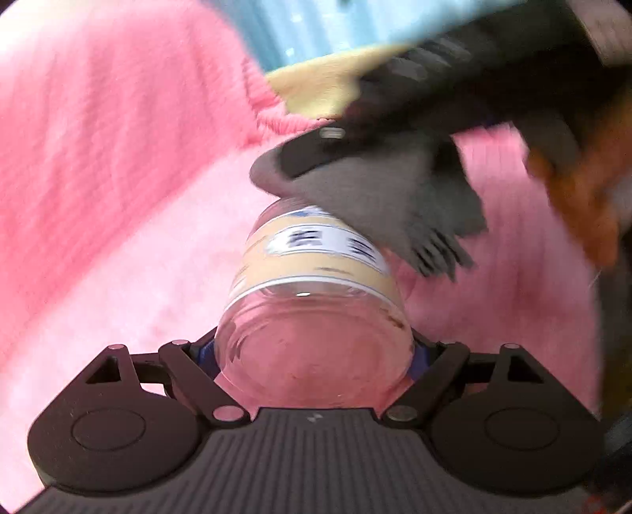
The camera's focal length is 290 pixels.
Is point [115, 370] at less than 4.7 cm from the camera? No.
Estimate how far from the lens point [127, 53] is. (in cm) About 35 cm.
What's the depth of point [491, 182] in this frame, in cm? About 24 cm.
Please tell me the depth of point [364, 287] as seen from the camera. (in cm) About 10 cm.
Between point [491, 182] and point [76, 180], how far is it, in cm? About 52 cm.
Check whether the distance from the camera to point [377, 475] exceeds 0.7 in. Yes.
